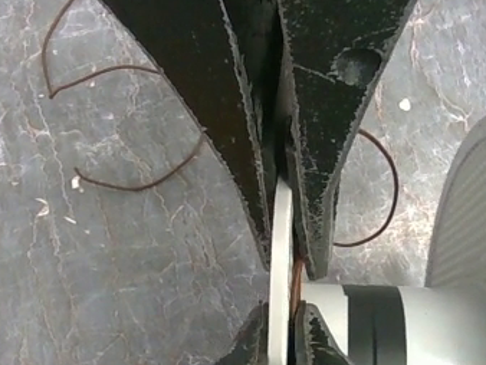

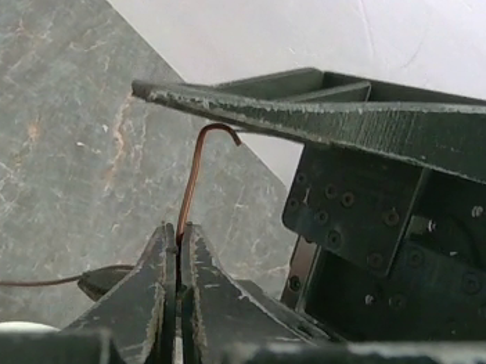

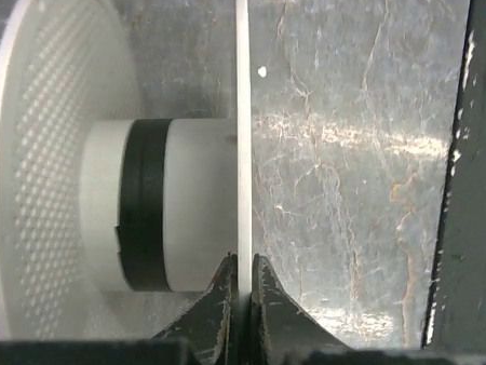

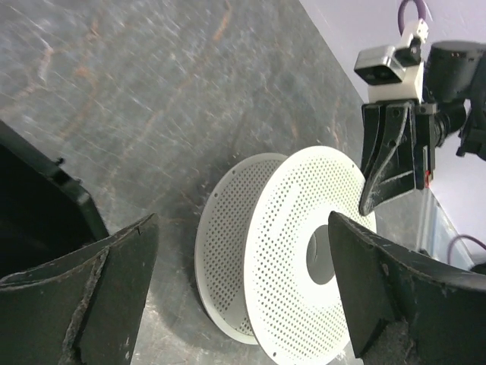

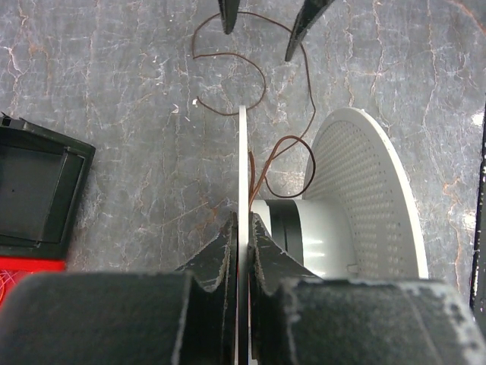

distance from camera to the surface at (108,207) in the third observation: 16.2 centimeters
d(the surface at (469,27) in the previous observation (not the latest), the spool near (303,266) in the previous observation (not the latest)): 55.6 centimeters
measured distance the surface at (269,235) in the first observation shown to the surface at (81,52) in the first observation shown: 28.0 centimeters
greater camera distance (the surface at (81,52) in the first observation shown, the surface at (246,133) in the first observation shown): the surface at (81,52) in the first observation shown
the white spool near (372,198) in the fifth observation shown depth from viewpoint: 14.9 centimeters
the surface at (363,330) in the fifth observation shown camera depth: 3.0 centimeters
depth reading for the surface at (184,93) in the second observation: 14.9 centimeters
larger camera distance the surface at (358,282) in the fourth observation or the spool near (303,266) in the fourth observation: the spool near (303,266) in the fourth observation
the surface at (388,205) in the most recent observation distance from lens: 13.4 centimeters
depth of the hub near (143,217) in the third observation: 16.3 centimeters
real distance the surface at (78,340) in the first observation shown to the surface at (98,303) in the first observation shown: 2.3 centimeters
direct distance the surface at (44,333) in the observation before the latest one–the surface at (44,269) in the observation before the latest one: 2.1 centimeters
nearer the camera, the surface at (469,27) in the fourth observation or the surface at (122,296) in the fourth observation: the surface at (122,296) in the fourth observation
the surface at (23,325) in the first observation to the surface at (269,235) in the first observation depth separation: 19.1 centimeters
